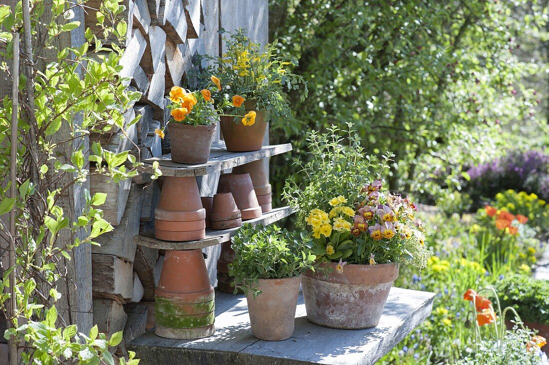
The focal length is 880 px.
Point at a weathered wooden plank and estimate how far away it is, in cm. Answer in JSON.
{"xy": [210, 234], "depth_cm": 225.9}
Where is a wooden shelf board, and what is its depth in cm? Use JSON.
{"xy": [297, 344], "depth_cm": 217.9}
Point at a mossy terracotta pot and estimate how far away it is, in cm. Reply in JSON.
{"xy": [348, 294], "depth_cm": 226.1}
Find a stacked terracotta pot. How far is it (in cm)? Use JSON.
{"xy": [184, 297], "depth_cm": 219.1}
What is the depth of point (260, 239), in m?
2.179
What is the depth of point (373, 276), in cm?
225.0
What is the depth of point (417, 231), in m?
2.351
